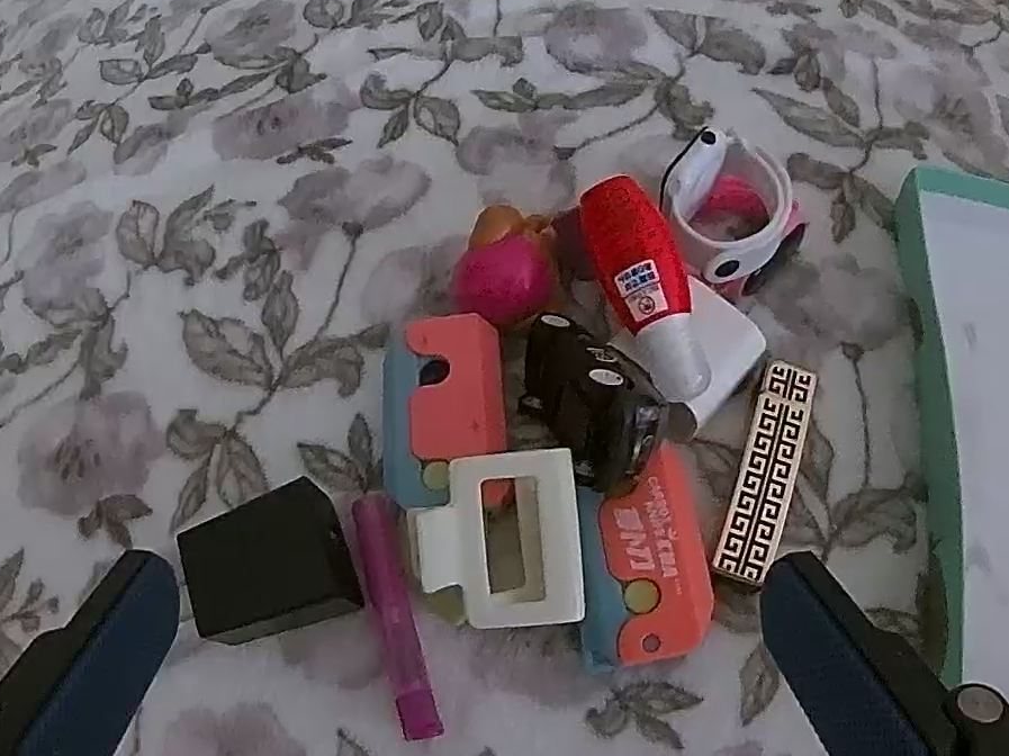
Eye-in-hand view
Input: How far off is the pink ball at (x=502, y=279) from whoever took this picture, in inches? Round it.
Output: 9
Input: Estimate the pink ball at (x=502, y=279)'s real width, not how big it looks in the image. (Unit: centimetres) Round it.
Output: 4
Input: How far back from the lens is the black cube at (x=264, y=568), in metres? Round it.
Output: 0.20
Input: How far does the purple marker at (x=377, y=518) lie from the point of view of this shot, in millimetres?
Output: 215
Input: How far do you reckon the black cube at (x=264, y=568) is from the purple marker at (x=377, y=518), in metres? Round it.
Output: 0.04
